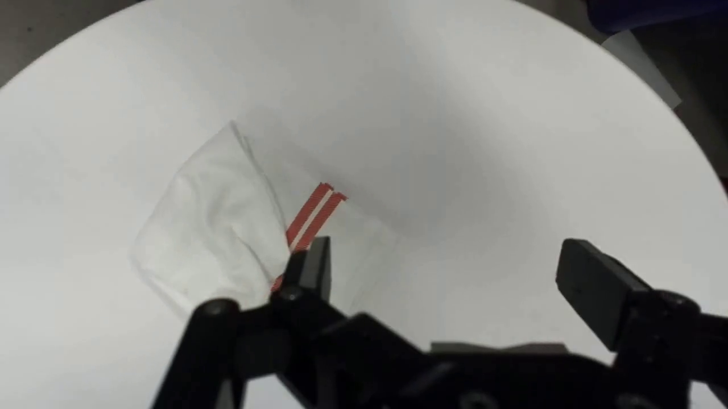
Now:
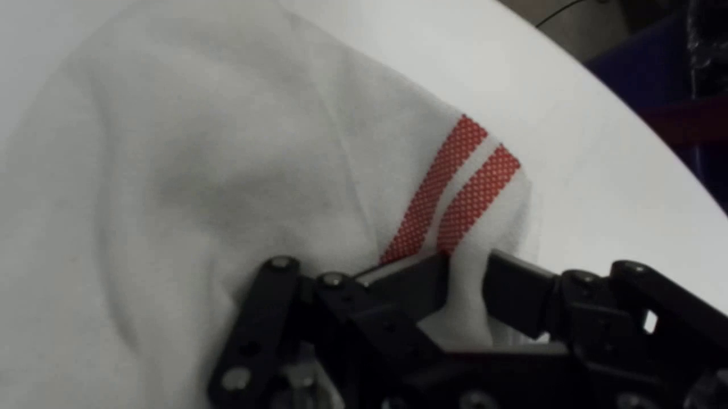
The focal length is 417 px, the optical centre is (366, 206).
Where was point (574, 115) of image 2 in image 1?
[523, 31]
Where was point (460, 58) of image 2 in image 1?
[460, 21]
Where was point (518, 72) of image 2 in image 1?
[491, 18]
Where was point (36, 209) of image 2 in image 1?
[318, 129]
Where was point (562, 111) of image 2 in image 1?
[516, 32]
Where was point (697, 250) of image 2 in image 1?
[600, 84]
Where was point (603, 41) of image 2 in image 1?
out of view
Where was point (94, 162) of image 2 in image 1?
[331, 109]
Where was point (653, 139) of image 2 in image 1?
[571, 31]
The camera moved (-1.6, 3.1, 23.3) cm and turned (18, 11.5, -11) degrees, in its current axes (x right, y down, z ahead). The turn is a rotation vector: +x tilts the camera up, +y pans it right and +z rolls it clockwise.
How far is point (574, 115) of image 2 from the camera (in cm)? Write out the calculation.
Match in image 1: (523, 31)
Lens distortion: small
Corrected for the turn = (523, 31) rotated by (-18, -11.5, 11) degrees = (441, 197)
Shift in x = 441 − 574 = -133 px
Pixels from centre = 441 − 366 = 75 px
Depth = (focal length × move right − pixels from centre × move ahead) / shift = (417 × (-1.6) − 75 × 23.3) / (-133) = (-667.2 − 1747.5) / (-133) = -2414.7 / (-133) = 18.2 cm
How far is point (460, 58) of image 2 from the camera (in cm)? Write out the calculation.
Match in image 1: (460, 21)
Lens distortion: small
Corrected for the turn = (460, 21) rotated by (-18, -11.5, 11) degrees = (389, 176)
Shift in y = 176 − 58 = 118 px
Pixels from centre = 176 − 206 = -30 px
Depth = (focal length × move down − pixels from centre × move ahead) / shift = (417 × 3.1 − (-30) × 23.3) / 118 = (1292.7 − (-699)) / 118 = 1991.7 / 118 = 16.9 cm
